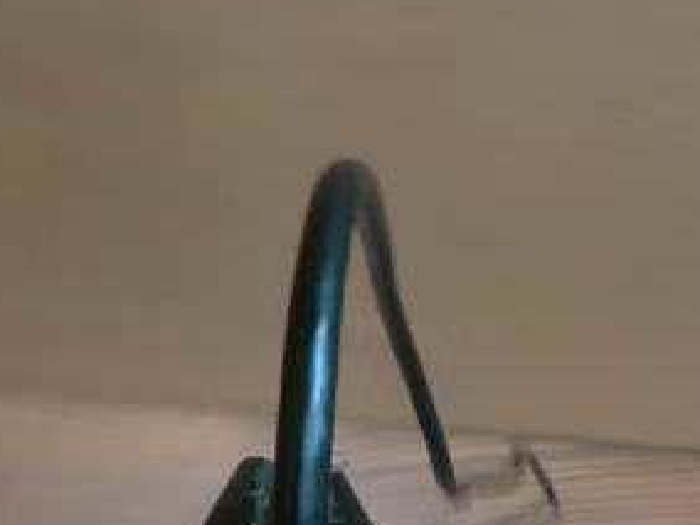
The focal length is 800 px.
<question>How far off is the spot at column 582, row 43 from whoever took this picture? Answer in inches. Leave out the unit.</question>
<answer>12.1</answer>
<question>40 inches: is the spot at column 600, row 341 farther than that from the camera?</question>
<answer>Nope.</answer>
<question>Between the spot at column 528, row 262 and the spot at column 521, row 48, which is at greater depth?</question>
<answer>spot at column 528, row 262</answer>
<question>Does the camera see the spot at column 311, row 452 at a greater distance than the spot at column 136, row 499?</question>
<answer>Nope.</answer>
